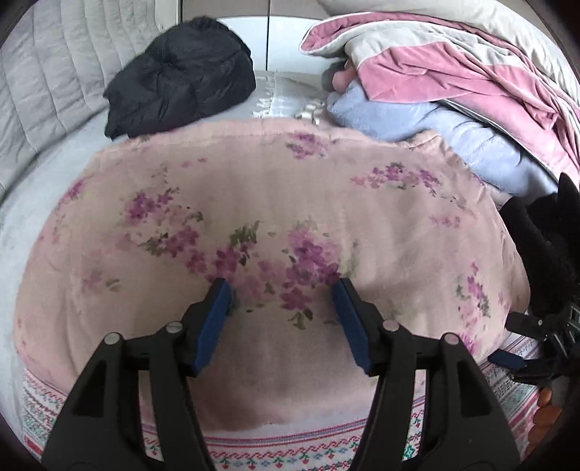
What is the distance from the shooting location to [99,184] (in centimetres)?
15.7

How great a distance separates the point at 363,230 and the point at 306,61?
6.342ft

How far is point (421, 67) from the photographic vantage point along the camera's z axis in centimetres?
22.0

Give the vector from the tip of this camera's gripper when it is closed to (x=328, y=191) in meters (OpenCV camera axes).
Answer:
(0.035, -0.063, 0.031)

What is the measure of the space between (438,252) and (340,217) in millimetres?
75

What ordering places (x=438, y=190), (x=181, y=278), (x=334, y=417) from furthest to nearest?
(x=438, y=190) → (x=181, y=278) → (x=334, y=417)

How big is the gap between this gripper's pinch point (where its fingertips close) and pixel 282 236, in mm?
31

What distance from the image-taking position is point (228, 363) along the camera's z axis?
0.286ft

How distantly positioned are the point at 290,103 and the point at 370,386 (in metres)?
0.62

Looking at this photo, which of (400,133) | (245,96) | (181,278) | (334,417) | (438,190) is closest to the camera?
(334,417)

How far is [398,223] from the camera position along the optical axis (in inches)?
5.55

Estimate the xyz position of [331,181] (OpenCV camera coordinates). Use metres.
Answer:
(0.039, -0.038, 0.170)

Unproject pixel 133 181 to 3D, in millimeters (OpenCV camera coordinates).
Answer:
(-129, -43, 161)

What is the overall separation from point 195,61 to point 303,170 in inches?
15.90

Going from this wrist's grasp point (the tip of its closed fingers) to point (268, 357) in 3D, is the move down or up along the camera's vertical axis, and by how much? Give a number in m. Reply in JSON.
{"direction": "down", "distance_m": 0.024}

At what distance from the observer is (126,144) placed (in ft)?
0.70

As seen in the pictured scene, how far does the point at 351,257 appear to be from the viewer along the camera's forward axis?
12.4cm

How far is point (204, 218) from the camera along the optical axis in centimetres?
13.8

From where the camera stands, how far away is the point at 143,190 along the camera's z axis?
0.503 ft

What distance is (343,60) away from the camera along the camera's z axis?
1.165 feet

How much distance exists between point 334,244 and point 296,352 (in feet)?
0.22

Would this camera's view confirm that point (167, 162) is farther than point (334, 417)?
Yes

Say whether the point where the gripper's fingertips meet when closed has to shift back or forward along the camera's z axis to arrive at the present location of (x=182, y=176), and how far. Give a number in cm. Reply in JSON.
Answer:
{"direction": "forward", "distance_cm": 3.6}

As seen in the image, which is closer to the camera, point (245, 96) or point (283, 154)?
point (283, 154)

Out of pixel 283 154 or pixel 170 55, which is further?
pixel 170 55

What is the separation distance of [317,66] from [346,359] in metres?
2.01

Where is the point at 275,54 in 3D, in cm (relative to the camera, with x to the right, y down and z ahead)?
(-5.1, -145.7, 142.3)
